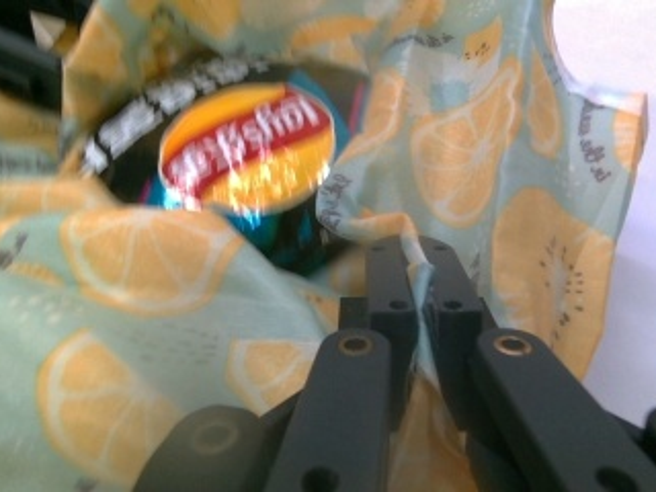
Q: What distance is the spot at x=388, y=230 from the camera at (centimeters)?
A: 11.8
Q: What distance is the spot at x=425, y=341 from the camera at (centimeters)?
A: 8.2
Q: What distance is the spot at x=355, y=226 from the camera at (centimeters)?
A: 12.2
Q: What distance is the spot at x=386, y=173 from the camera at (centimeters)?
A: 13.3
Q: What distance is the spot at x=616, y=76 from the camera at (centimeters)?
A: 23.2
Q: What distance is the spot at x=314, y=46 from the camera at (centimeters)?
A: 17.4
